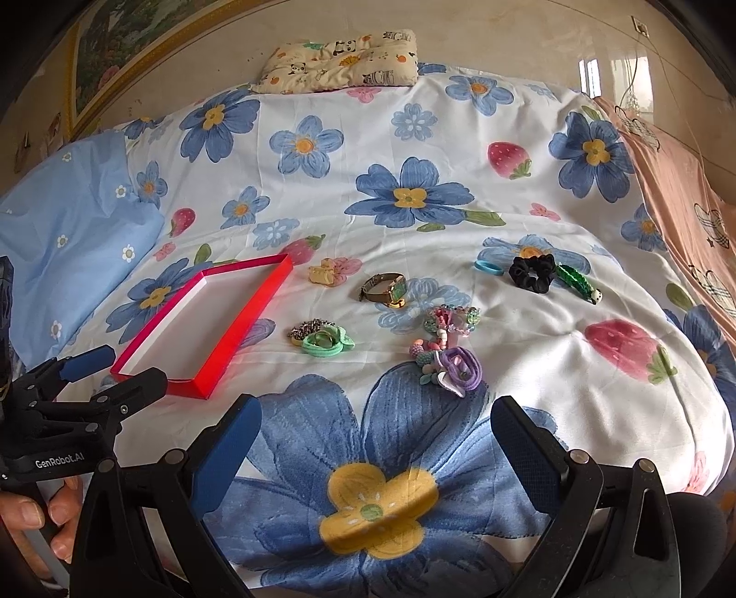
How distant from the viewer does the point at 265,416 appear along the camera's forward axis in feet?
0.66

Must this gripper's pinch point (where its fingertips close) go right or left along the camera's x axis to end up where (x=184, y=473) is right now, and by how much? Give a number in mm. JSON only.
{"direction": "left", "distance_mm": 53}

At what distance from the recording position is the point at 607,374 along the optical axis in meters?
0.19

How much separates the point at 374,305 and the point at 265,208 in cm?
48.5

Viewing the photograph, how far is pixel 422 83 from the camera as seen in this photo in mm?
538

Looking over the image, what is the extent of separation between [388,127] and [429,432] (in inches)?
26.72

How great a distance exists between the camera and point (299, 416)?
203mm

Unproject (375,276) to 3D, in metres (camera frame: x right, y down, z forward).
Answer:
(0.002, -0.053, 0.385)

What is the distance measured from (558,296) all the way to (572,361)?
11.8 centimetres

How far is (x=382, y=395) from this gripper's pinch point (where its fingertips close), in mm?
94

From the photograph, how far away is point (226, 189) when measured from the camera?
65.0 cm

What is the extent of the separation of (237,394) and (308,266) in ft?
0.89

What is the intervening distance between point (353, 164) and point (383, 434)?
627 millimetres

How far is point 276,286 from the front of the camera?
1.344ft

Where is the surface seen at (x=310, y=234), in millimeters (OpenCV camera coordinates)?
(-130, -167, 558)

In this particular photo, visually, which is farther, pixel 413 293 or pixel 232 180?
pixel 232 180

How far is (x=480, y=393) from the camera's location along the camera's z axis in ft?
0.65

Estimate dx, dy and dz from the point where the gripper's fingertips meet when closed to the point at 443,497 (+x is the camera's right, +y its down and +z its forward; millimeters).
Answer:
(43, 79, 21)

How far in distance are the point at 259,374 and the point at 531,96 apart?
876mm

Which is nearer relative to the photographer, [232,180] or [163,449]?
[163,449]

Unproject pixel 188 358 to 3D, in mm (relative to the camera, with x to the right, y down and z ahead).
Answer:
(-242, 56, 312)

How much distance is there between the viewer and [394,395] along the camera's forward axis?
0.22 metres

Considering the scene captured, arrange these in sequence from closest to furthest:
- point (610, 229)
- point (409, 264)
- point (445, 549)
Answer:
point (445, 549) → point (409, 264) → point (610, 229)

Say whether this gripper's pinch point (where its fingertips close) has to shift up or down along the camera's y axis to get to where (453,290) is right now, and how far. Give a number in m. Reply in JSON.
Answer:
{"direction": "up", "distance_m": 0.067}

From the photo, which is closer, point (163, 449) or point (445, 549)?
point (445, 549)

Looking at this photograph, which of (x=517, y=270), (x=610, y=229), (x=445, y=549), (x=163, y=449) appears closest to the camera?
(x=445, y=549)

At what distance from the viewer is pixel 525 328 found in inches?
10.47
